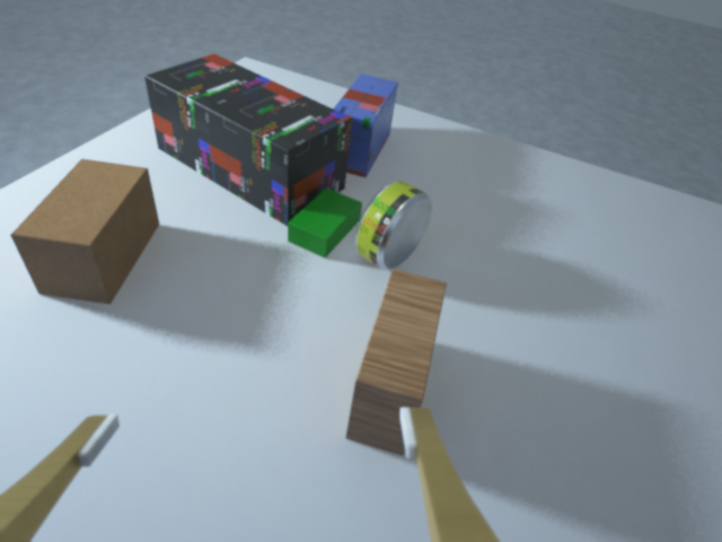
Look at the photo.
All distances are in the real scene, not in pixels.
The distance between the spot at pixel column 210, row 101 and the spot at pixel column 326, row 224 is 18.3 cm.
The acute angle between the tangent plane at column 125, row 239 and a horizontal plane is 90 degrees.
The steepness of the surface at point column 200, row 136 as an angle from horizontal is 90 degrees.
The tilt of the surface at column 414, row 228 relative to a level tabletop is 90 degrees.
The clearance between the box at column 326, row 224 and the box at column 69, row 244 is 13.5 cm.
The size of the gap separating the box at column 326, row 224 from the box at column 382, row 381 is 10.3 cm.
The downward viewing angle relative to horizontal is 44 degrees.
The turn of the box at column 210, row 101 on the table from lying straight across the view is 37 degrees.
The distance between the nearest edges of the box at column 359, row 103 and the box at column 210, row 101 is 1.9 cm.
